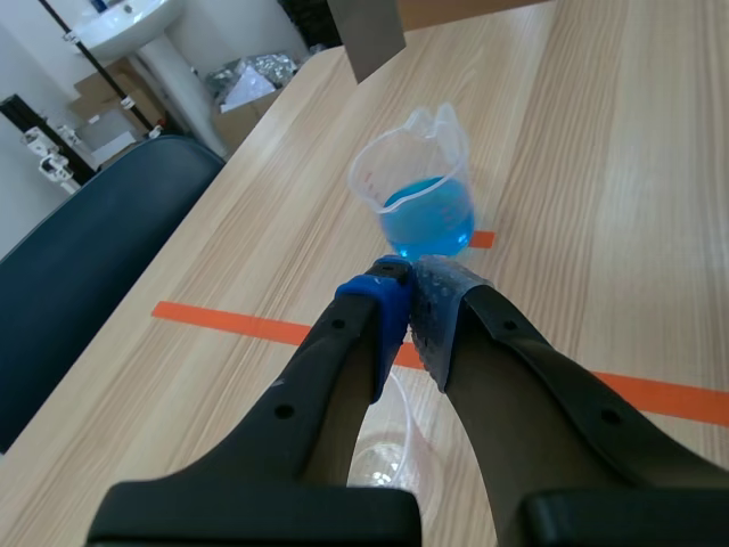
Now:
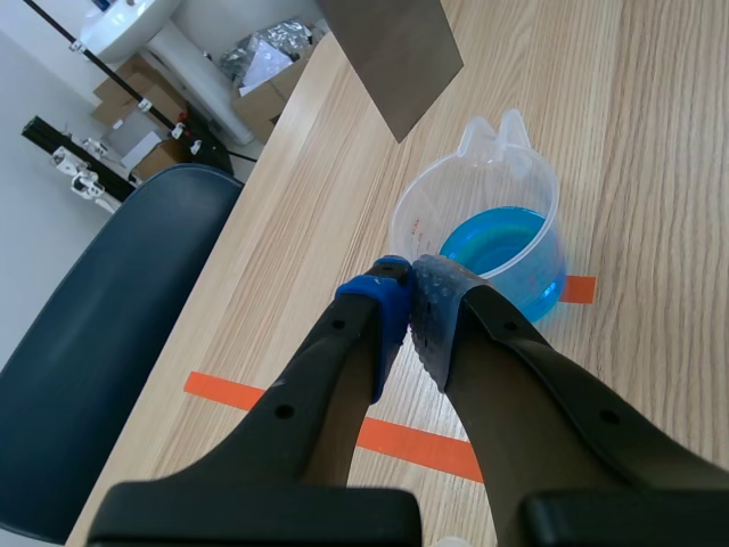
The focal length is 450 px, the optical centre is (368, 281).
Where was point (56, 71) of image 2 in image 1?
[39, 59]
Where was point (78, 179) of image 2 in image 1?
[47, 160]
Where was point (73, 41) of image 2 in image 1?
[68, 32]
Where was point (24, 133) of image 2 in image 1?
[1, 108]
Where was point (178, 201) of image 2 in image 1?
[165, 166]
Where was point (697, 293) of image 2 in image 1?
[559, 242]
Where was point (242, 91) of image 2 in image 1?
[222, 108]
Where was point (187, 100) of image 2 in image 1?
[166, 109]
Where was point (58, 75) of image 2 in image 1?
[40, 63]
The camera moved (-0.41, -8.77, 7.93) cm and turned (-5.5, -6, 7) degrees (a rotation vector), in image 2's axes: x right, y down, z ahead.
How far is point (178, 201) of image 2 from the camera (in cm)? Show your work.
Same point in image 1: (165, 166)
Lens distortion: small
Without the rotation = (165, 166) rotated by (5.5, 6, -7) degrees = (200, 147)
Disparity in y = 147 - 201 = -54 px
Pixels from centre = 147 - 281 = -134 px
Depth = (focal length · move down - pixels from centre · move ahead) / disparity = (450 · (-8.77) - (-134) · 7.93) / (-54) = (-3946.5 - (-1062.62)) / (-54) = -2883.88 / (-54) = 53.4 cm
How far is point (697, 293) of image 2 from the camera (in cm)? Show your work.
Same point in image 1: (559, 242)
Lens distortion: small
Without the rotation = (559, 242) rotated by (5.5, 6, -7) degrees = (612, 167)
Disparity in y = 167 - 293 = -126 px
Pixels from centre = 167 - 281 = -114 px
Depth = (focal length · move down - pixels from centre · move ahead) / disparity = (450 · (-8.77) - (-114) · 7.93) / (-126) = (-3946.5 - (-904.02)) / (-126) = -3042.48 / (-126) = 24.1 cm
